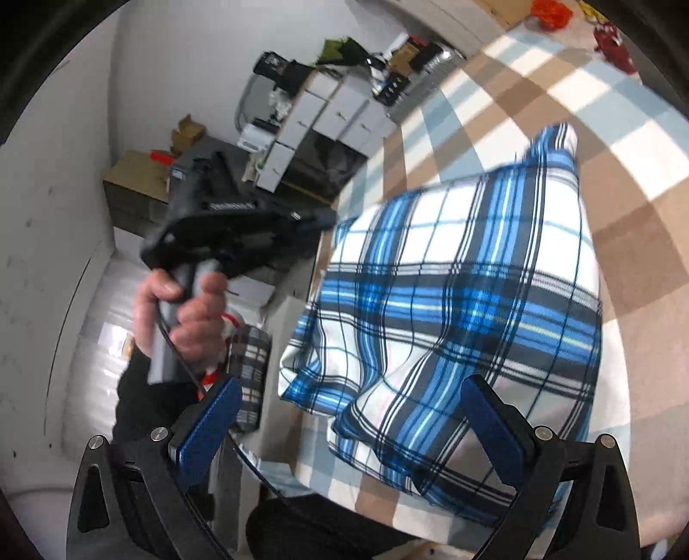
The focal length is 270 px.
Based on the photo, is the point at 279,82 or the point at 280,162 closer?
the point at 279,82

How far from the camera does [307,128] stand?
129.7 cm

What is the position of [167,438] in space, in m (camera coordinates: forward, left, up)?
(0.058, 0.056, -0.042)

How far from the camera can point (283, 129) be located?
1297mm

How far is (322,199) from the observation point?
1882 millimetres

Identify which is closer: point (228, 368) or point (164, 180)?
point (228, 368)

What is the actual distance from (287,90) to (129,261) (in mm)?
2997

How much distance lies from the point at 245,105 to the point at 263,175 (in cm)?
65.2

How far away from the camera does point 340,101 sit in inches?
45.26

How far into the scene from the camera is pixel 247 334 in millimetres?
541

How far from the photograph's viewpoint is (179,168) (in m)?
1.468

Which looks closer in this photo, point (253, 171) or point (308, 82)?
point (308, 82)

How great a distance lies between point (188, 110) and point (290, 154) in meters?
1.173

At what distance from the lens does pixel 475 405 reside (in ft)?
0.307

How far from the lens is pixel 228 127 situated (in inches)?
65.17

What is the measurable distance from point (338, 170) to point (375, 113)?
517mm

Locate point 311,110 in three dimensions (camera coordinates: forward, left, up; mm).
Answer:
(1194, 227, 1060)

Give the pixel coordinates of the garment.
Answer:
(465, 293)
